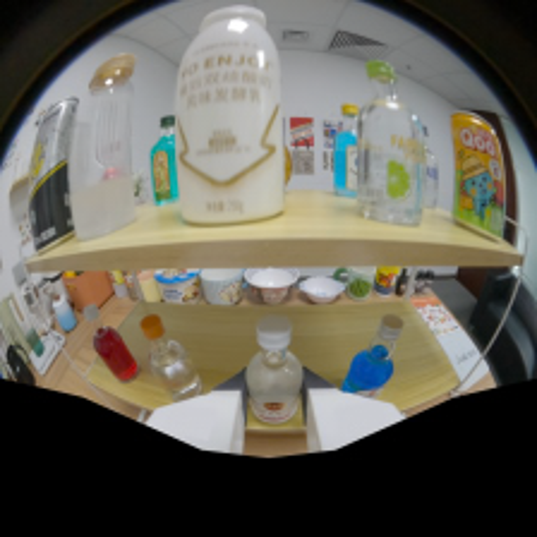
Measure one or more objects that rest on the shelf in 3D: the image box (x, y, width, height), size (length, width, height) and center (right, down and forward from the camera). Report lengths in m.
clear bottle with orange cap: [141, 314, 60, 86], [0.037, 0.023, 0.097], [-0.081, 0.087, 0.152] m

